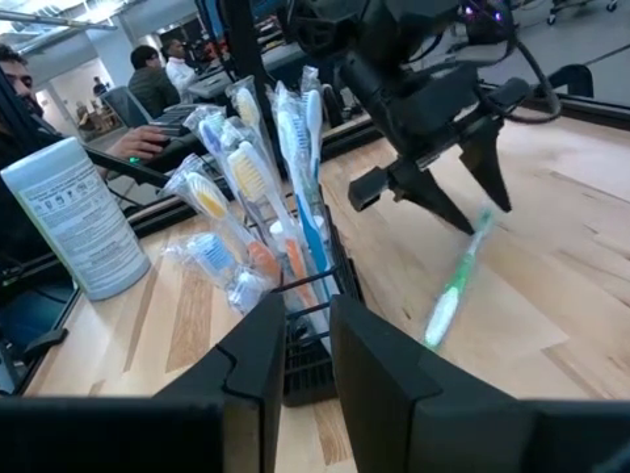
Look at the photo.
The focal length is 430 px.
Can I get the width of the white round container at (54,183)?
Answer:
4.1 inches
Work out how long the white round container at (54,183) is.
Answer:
8.4 inches
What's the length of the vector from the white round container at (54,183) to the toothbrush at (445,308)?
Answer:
18.7 inches
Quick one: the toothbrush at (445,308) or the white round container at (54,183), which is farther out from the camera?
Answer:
The white round container
